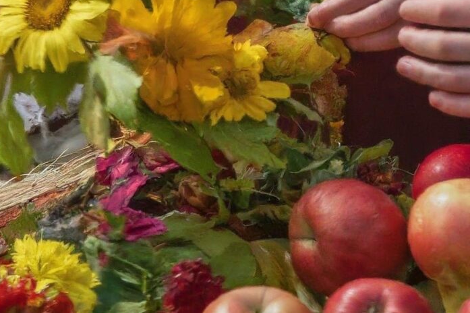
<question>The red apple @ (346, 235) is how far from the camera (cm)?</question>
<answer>The depth is 66.7 centimetres.</answer>
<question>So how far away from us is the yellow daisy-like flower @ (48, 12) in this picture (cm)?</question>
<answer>Roughly 64.0 centimetres from the viewpoint.</answer>
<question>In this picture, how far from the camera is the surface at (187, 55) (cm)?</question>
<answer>Around 64.8 centimetres.</answer>
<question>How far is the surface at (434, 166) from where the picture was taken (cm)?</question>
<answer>The camera is 72.0 centimetres from the surface at (434, 166).</answer>
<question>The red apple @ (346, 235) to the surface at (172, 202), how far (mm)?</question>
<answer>139 millimetres</answer>
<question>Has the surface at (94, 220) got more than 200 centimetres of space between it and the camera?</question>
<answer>No</answer>
